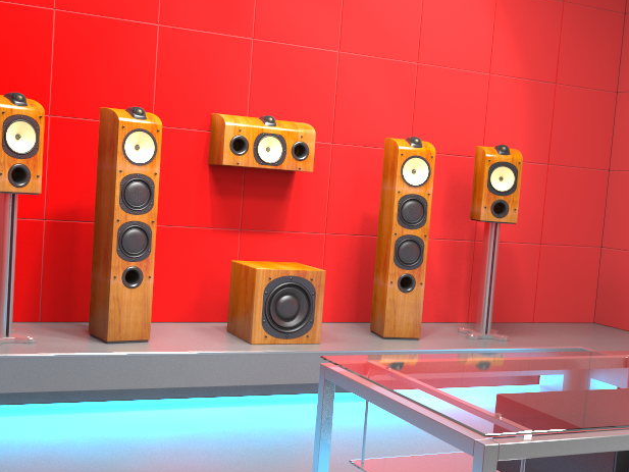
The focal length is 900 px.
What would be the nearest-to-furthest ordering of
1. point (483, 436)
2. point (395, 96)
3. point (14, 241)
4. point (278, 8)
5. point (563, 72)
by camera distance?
1. point (483, 436)
2. point (14, 241)
3. point (278, 8)
4. point (395, 96)
5. point (563, 72)

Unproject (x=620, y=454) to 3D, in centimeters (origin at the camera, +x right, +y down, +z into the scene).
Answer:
(50, 35, 145)

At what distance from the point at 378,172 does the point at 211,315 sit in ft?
4.09

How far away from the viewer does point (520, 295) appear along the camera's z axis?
562 centimetres

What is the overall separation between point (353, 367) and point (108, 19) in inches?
128

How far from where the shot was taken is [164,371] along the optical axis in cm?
388

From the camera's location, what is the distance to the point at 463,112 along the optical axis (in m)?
5.33

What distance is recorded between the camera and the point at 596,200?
5810 mm

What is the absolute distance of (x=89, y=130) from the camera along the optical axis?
14.6ft

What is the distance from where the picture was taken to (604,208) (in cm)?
584

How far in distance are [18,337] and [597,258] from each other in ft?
12.1

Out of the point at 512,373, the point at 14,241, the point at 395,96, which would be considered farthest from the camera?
the point at 395,96

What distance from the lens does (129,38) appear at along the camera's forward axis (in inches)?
177

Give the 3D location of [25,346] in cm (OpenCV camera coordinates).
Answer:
(-122, 47, 383)

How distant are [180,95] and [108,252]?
102cm

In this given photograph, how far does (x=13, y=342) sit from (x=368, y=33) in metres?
2.51

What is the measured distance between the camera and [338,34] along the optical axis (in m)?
4.96

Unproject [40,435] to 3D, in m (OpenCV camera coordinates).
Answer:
(-1.03, 0.75, 3.41)

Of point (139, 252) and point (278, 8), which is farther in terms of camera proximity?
point (278, 8)

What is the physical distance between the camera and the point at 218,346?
4.14 metres

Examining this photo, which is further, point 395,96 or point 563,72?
point 563,72

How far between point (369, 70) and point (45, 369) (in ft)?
8.02

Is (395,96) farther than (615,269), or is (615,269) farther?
(615,269)
